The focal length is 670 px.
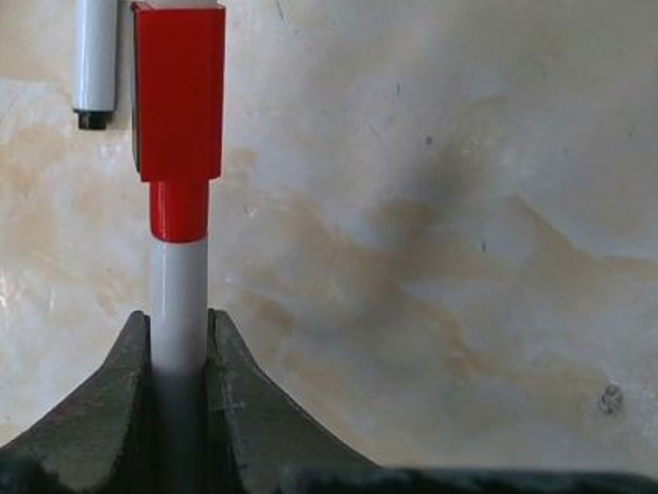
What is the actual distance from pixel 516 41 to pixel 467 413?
0.243 feet

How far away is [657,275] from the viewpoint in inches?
5.17

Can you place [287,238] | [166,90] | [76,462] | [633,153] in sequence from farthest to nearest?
1. [287,238]
2. [633,153]
3. [166,90]
4. [76,462]

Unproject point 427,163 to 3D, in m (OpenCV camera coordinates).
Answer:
(0.019, -0.017, 0.139)

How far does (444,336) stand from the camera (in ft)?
0.473

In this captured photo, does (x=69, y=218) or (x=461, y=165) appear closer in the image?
(x=461, y=165)

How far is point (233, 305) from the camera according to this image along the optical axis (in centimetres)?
15.7

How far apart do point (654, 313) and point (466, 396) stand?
3.8 cm

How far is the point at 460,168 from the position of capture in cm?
13.7

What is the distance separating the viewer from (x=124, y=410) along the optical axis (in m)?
0.086

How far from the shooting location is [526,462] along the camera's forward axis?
14.4 centimetres

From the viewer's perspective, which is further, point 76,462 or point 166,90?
point 166,90

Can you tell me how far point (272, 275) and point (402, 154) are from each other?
1.55 inches

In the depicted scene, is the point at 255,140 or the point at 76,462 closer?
the point at 76,462

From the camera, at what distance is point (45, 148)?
16.5 centimetres

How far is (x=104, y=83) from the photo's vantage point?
0.151m

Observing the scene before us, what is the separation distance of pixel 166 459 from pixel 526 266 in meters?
0.076

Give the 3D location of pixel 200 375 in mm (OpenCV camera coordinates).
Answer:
(-22, 21, 111)

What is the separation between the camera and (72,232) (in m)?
0.167

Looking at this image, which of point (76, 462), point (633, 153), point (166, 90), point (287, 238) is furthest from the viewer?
point (287, 238)

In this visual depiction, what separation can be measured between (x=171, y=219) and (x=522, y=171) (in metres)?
0.070

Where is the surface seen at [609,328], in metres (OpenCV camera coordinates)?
(0.051, 0.015, 0.135)
